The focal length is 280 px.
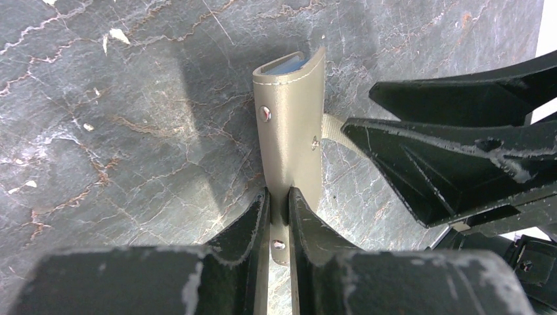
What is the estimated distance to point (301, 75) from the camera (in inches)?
4.79

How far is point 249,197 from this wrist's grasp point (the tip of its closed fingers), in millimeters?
41

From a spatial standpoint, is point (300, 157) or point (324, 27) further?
point (324, 27)

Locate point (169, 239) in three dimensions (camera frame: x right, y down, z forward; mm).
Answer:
(-64, 46, 159)

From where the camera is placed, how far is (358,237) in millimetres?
271

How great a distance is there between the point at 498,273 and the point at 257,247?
5.9cm

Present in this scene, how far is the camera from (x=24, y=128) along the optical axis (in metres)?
0.111

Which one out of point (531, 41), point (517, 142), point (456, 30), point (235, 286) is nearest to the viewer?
point (235, 286)

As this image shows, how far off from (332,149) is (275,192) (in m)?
0.096

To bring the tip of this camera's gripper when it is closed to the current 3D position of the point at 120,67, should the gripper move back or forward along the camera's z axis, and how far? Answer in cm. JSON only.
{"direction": "back", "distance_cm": 2.4}

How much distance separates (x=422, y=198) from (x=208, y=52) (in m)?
0.148

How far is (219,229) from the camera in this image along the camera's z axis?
0.579 ft

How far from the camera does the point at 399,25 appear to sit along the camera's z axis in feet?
0.770

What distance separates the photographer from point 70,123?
11.9 centimetres

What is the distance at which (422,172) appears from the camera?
0.514 ft

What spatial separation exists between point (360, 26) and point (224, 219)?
167mm

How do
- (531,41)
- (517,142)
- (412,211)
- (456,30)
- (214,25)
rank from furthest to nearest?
(531,41) > (456,30) > (412,211) > (214,25) > (517,142)

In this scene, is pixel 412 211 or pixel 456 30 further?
pixel 456 30

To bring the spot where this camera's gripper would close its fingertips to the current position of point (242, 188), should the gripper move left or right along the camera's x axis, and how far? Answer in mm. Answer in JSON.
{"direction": "left", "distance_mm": 24}

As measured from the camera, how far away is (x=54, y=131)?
11.7cm

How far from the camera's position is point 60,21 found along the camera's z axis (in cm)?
11.0

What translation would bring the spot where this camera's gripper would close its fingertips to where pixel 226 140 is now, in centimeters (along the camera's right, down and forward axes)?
(-3.1, -2.9, 1.6)

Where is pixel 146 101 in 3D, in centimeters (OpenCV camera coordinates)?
(-6.5, -2.7, 13.5)

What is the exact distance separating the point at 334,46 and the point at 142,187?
0.497 feet

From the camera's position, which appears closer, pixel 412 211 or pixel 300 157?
pixel 300 157

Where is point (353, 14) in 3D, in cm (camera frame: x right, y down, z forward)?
(5.0, -10.2, 20.1)

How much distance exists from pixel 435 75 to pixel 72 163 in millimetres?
310
